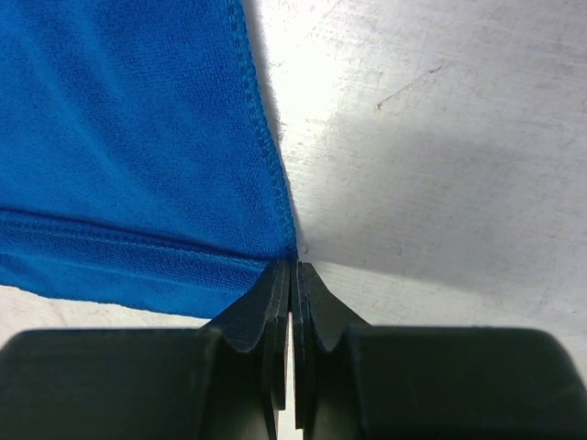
**Who is nearer to the camera, the surface at (480, 184) or the surface at (504, 25)?
(1) the surface at (504, 25) (2) the surface at (480, 184)**
(1)

**How far is the surface at (480, 184) to the surface at (404, 21)?
(1) 0.110 m (2) 0.015 m (3) 0.030 m (4) 0.057 m**
(4)

**What's the distance to the surface at (435, 84) from the camera position?
(1) 0.189 m (2) 0.334 m (3) 0.107 m**
(3)

**From the camera's point of view, which is nearer: the surface at (404, 21) or the surface at (102, 183)?
(1) the surface at (404, 21) (2) the surface at (102, 183)**
(1)

